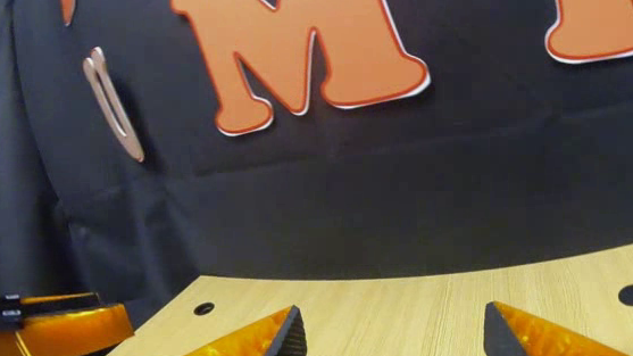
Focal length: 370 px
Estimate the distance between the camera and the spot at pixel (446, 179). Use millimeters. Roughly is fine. ~496 mm
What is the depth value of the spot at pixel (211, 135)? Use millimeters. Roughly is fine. ~626 mm
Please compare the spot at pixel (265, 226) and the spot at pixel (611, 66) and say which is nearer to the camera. the spot at pixel (611, 66)
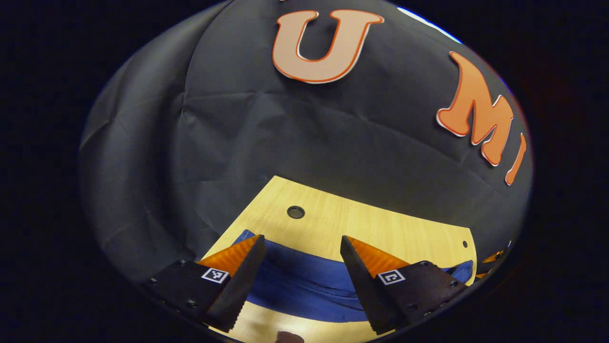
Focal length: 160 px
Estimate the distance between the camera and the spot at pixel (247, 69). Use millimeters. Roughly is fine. ~348 mm
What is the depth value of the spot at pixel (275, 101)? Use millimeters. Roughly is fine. ~424 mm
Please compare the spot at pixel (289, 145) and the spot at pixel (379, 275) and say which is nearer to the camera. the spot at pixel (379, 275)
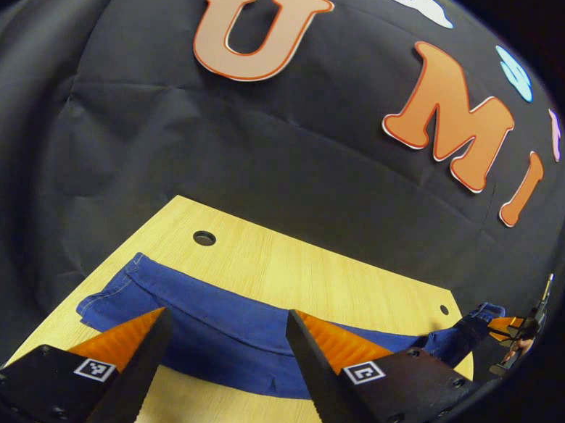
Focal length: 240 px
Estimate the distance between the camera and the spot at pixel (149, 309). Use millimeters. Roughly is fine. ~318 mm
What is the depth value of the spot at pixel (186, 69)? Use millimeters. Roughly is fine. ~434 mm
